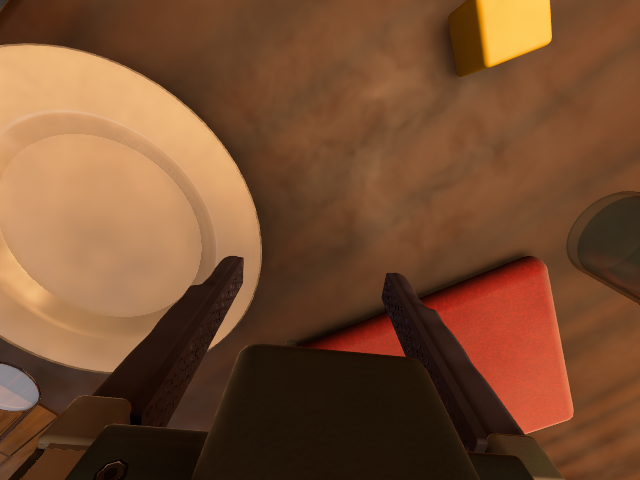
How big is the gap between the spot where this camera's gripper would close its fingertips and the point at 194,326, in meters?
0.078

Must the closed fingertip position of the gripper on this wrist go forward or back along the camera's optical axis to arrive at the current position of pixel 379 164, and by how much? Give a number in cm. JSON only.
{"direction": "forward", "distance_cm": 2.7}

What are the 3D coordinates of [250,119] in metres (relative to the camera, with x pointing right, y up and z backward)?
(-0.044, 0.076, -0.182)

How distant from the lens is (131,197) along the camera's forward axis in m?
0.192

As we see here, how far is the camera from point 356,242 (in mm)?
214

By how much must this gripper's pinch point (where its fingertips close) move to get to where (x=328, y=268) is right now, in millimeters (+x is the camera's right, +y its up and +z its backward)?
(10, 0, -54)

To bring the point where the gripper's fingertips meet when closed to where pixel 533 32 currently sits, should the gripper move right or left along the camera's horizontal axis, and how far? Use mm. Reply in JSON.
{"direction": "right", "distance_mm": 107}

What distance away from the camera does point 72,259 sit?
20.6 centimetres

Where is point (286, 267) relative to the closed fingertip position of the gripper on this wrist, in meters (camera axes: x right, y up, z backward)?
(-0.022, 0.001, -0.052)

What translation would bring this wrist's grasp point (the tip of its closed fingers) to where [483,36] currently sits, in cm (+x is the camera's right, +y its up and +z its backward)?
(8.3, 12.2, 2.5)

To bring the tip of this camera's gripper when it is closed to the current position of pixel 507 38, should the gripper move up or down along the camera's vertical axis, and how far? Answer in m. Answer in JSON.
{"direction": "up", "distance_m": 0.120}

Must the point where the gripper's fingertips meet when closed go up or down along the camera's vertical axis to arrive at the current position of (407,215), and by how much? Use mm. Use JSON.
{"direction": "up", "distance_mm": 39}

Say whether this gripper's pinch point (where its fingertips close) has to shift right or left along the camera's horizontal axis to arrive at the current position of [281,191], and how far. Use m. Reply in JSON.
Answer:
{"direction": "left", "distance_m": 0.023}

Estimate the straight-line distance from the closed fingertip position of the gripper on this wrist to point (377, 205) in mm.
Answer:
74

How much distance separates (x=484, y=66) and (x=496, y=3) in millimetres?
26

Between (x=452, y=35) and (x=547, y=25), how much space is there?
44mm

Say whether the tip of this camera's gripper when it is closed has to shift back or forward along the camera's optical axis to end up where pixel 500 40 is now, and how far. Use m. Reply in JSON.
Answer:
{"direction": "back", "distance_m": 0.025}

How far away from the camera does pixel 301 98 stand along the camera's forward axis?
0.586ft

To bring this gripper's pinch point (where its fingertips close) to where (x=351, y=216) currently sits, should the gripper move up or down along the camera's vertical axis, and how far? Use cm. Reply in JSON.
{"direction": "up", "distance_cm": 3.9}

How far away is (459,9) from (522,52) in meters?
0.040
